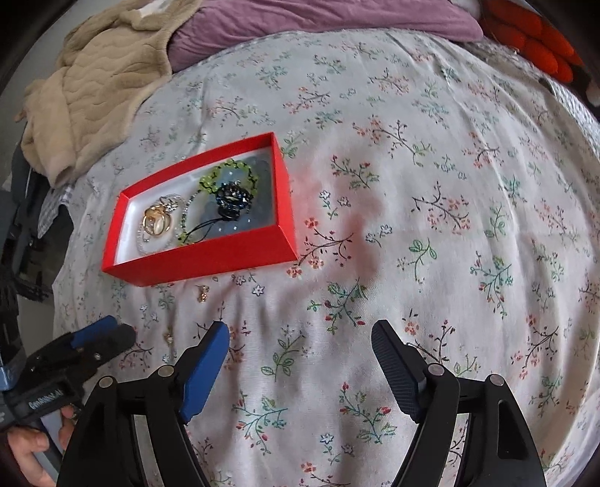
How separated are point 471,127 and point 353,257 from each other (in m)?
0.22

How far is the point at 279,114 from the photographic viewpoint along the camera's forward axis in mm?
244

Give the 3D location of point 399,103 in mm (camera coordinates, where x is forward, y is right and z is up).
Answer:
(207, 117, 190)

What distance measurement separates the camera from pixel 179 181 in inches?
7.44

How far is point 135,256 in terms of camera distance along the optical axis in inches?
7.10

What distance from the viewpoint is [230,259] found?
170 mm

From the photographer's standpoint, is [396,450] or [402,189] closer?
[396,450]

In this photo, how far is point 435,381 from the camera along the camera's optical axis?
0.06 meters

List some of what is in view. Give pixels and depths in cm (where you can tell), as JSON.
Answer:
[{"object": "dark ornament", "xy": [233, 202], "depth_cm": 15.1}, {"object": "green beaded bracelet", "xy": [228, 175]}, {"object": "purple pillow", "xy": [319, 18]}, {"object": "beige blanket", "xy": [98, 86]}]

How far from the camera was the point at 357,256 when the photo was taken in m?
0.17

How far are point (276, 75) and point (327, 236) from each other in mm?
253

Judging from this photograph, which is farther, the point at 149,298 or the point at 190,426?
the point at 149,298

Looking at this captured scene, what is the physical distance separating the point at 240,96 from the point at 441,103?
10.53 inches

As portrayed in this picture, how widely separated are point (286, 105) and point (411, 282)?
25.4 centimetres

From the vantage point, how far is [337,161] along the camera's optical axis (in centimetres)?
20.7

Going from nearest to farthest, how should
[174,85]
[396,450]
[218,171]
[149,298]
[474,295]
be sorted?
[396,450], [474,295], [218,171], [149,298], [174,85]

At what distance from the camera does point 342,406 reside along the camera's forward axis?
14.0 centimetres

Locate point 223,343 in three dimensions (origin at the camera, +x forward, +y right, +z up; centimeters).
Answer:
(10.2, -3.7, -3.8)
